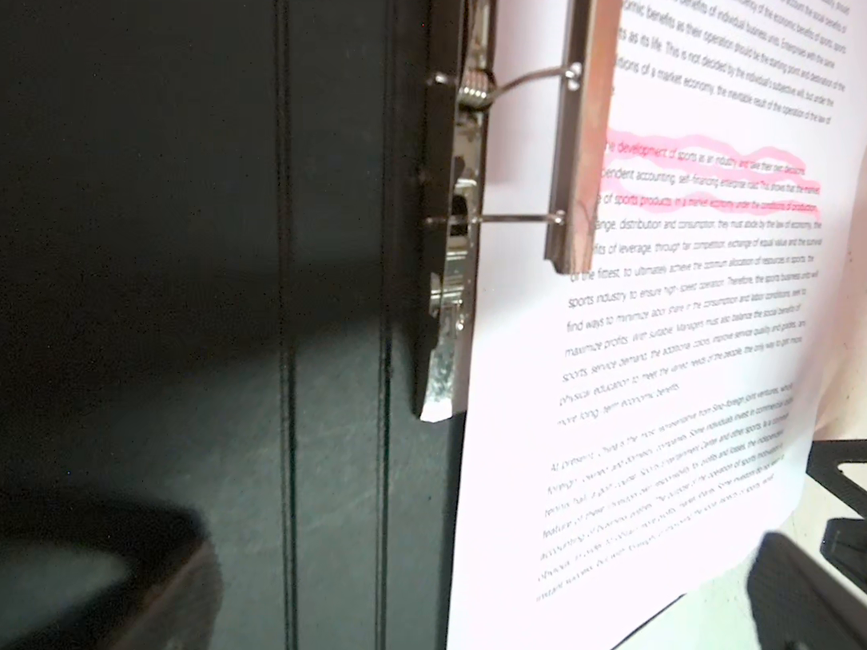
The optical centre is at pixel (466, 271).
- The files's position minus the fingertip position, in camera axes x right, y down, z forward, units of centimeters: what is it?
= (8.1, -2.8, 9.5)
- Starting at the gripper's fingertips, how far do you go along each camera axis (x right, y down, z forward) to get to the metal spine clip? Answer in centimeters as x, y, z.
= (2.3, -8.7, 0.5)
